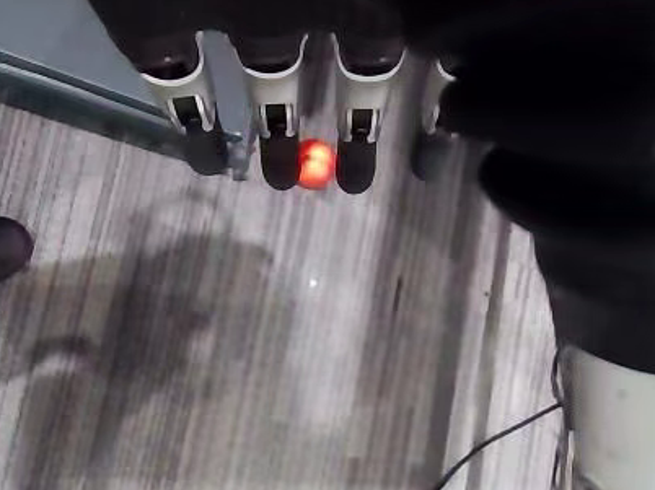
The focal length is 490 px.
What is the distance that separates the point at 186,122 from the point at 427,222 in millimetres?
436

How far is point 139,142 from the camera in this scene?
1.519 feet

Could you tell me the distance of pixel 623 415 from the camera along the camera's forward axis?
0.082 m

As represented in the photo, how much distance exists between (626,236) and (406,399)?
1.618 ft

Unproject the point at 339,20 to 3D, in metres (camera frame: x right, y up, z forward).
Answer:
(0.002, 0.040, 0.094)

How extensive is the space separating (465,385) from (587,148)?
53.5 centimetres

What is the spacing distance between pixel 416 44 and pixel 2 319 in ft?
1.499

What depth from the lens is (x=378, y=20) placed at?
8.9cm

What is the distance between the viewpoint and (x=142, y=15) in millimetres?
93

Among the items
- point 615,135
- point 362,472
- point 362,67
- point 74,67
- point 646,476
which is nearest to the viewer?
point 615,135

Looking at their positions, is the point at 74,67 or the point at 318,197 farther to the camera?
the point at 318,197

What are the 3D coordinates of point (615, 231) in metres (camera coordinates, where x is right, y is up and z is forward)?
(0.037, 0.002, 0.064)

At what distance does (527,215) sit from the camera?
0.074 metres

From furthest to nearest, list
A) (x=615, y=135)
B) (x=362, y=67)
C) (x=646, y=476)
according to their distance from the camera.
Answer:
(x=362, y=67) > (x=646, y=476) > (x=615, y=135)

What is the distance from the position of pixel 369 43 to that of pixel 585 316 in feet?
0.250

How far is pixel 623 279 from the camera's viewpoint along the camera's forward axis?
0.222 feet

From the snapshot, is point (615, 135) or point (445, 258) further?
point (445, 258)

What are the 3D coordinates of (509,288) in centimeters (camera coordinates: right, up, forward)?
(21.7, -5.4, 58.3)

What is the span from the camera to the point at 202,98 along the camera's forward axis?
0.138 metres

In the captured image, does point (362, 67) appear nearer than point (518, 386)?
Yes

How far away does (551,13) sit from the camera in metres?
0.057

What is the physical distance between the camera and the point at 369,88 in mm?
145

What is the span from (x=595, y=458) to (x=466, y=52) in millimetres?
79
